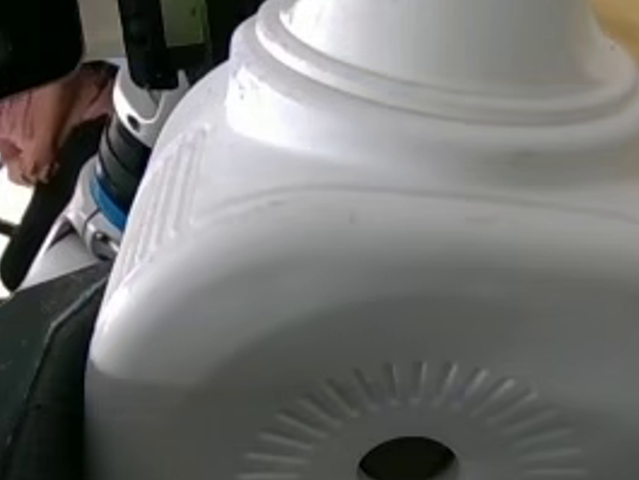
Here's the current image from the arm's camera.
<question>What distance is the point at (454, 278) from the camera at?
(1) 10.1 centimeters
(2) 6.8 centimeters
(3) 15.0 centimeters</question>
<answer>(2)</answer>
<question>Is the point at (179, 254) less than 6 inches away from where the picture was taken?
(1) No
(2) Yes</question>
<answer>(2)</answer>
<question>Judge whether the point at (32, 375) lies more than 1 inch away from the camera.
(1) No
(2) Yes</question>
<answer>(2)</answer>
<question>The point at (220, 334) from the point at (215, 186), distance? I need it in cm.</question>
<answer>1.2 centimeters</answer>
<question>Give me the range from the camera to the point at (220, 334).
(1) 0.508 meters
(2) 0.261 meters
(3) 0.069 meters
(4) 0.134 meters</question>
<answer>(3)</answer>
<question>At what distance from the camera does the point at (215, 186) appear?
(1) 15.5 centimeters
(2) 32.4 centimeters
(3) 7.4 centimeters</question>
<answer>(3)</answer>
